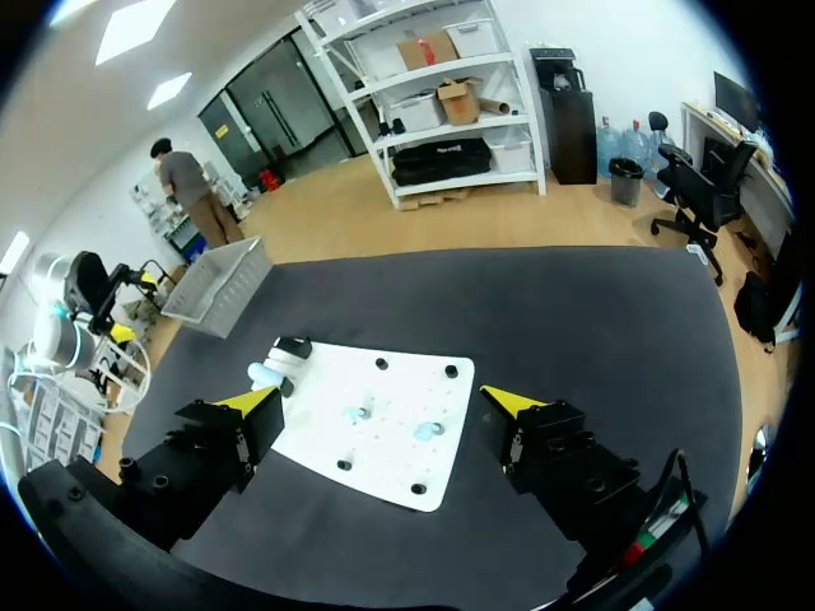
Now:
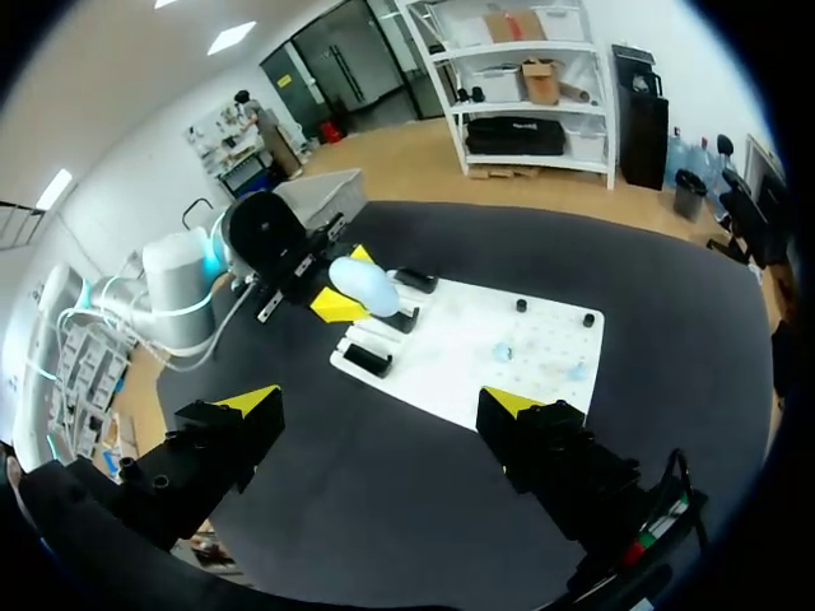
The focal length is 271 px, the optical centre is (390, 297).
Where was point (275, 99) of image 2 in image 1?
[214, 151]
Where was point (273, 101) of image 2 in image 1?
[212, 153]
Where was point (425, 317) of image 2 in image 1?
[303, 382]
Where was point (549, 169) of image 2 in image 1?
[478, 188]
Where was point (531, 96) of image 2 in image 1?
[450, 118]
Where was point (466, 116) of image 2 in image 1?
[392, 149]
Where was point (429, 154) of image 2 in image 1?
[362, 192]
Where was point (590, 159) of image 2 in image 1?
[518, 170]
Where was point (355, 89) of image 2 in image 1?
[289, 134]
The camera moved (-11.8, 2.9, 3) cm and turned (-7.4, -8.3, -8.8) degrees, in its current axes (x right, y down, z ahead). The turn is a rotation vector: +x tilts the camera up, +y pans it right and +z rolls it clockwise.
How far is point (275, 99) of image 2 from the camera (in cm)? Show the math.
Match in image 1: (214, 151)
Lens distortion: too large to triangulate
Estimated depth ~ 344.1 cm
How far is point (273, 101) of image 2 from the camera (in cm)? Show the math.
Match in image 1: (212, 153)
Lens distortion: too large to triangulate
Estimated depth ~ 342.4 cm
